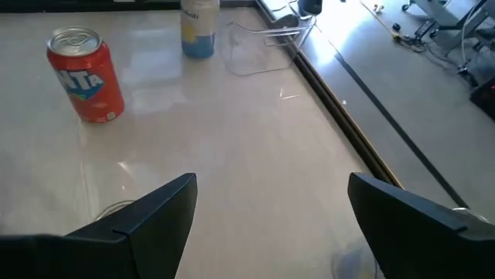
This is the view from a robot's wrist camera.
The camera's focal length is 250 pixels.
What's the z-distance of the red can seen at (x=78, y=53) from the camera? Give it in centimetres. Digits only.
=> 28.1
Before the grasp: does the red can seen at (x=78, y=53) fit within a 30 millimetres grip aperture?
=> no
